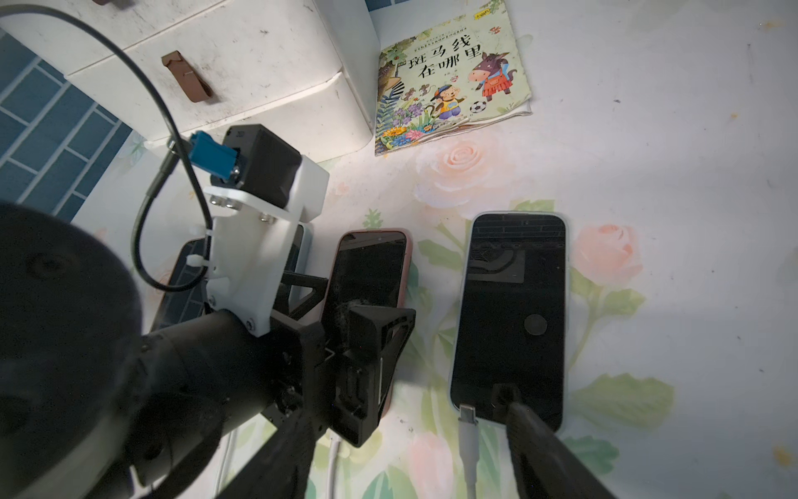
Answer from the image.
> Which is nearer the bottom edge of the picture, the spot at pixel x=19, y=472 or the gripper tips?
The spot at pixel x=19, y=472
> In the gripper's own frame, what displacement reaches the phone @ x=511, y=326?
7.6 cm right / 4.2 cm down / 9.8 cm forward
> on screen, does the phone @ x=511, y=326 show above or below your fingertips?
Above
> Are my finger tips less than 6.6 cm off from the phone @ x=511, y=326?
No
